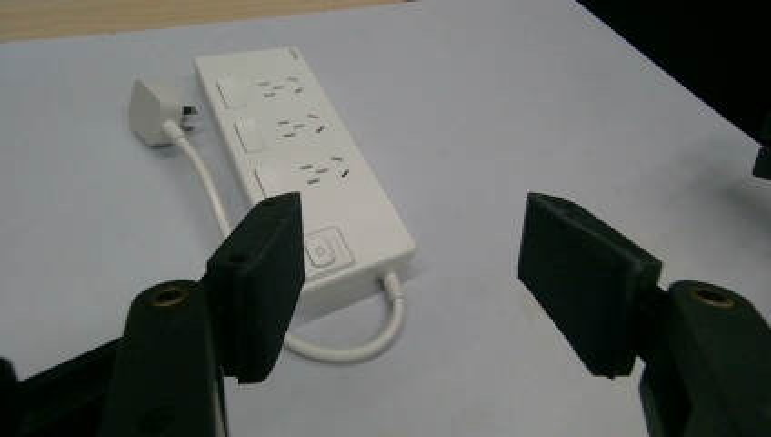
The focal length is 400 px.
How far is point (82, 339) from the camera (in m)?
0.203
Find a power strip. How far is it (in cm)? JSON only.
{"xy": [293, 150], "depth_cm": 27.1}
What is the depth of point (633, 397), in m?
0.247
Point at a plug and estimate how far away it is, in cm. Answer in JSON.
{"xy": [157, 108], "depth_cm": 25.6}
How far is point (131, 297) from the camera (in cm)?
21.9
